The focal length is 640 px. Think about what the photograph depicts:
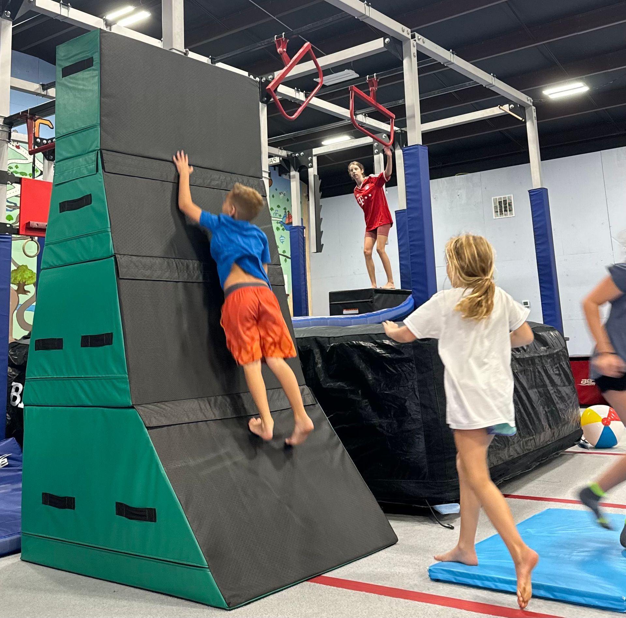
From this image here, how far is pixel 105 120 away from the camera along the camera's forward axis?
2.71m

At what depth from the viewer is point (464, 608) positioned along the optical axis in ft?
6.80

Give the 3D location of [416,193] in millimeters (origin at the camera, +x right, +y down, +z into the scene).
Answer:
(867, -964, 5402)

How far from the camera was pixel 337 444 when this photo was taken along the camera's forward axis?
2.96 metres

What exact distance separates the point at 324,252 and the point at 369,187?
667cm

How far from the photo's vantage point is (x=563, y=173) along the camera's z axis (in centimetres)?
1144

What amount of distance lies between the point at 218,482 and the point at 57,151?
1.62 meters

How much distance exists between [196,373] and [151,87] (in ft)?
4.25

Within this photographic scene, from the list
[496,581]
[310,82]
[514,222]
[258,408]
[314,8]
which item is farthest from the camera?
[514,222]

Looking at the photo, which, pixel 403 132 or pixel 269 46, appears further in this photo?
pixel 269 46

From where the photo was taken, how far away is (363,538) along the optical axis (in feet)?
8.83

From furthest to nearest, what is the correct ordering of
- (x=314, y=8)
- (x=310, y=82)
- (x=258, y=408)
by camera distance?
(x=310, y=82)
(x=314, y=8)
(x=258, y=408)

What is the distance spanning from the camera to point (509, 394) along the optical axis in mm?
2252

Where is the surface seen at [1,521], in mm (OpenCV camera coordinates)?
(-1481, 1008, 3062)

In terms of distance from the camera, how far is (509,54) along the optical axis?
895 cm

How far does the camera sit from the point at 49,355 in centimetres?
280

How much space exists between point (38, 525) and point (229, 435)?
3.06 ft

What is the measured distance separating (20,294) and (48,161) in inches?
75.7

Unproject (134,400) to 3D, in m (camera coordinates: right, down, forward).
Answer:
(-0.68, 0.35, 2.44)

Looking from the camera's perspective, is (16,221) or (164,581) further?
(16,221)

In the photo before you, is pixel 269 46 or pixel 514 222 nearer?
pixel 269 46

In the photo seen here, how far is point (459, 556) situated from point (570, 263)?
9.80 metres

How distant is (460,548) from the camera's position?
238 centimetres
